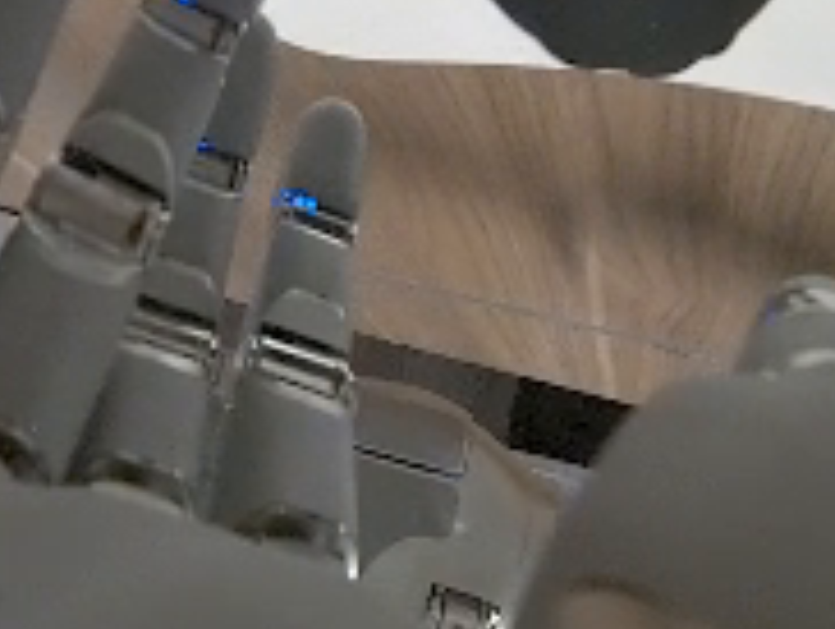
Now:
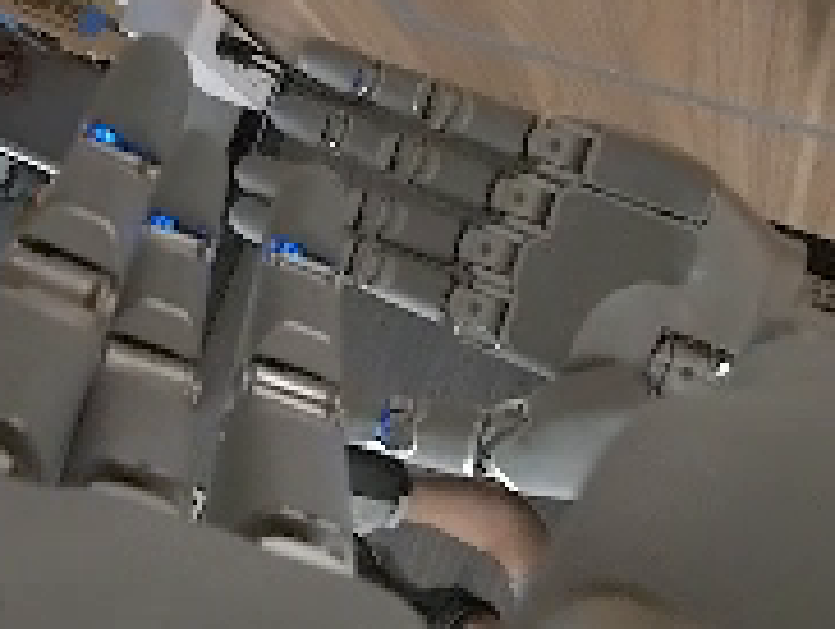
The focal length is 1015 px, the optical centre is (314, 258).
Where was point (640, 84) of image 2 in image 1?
[440, 294]
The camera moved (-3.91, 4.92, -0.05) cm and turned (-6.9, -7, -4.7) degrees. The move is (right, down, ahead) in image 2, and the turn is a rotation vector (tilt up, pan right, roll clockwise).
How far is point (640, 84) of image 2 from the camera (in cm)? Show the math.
Same point in image 1: (440, 294)
Lens distortion: small, but non-square pixels can throw off triangulation
Depth by eye ≈ 57.9 cm
